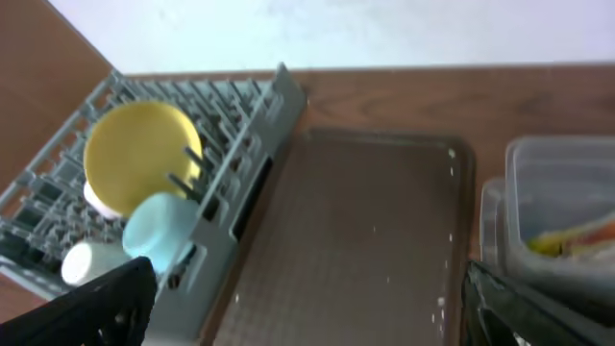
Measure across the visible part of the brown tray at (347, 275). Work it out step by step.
Physical span ≈ 31.0 cm
Edges: (243, 236), (467, 244)
Span in pixels = √((467 - 243)² + (244 - 236)²) = 224 px
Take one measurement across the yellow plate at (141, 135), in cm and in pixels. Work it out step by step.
Physical span ≈ 17.2 cm
Edges: (86, 174), (197, 133)
Span in pixels = √((197 - 86)² + (174 - 133)²) = 118 px
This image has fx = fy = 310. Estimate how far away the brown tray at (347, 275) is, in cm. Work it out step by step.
Depth = focal length × physical span / span in pixels = 310 × 31.0 / 224 = 42.9 cm
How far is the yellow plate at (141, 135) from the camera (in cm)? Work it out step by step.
Depth = focal length × physical span / span in pixels = 310 × 17.2 / 118 = 45.2 cm
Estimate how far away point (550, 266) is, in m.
0.26
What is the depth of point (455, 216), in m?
0.40
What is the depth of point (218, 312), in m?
0.43
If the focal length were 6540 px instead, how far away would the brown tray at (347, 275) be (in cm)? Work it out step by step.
Depth = focal length × physical span / span in pixels = 6540 × 31.0 / 224 = 905.1 cm
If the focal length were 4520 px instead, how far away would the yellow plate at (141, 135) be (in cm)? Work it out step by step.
Depth = focal length × physical span / span in pixels = 4520 × 17.2 / 118 = 658.8 cm
